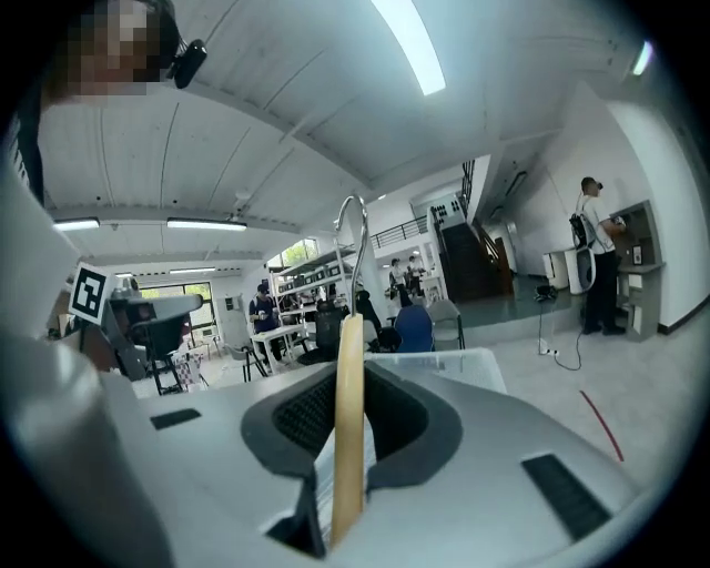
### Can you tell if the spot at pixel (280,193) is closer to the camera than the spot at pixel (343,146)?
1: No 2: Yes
1

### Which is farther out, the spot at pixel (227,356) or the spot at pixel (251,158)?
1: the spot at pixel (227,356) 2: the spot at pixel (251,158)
1

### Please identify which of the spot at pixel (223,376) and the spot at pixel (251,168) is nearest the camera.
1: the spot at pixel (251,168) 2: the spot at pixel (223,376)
1

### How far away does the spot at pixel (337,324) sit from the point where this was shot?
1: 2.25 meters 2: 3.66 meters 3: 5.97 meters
1

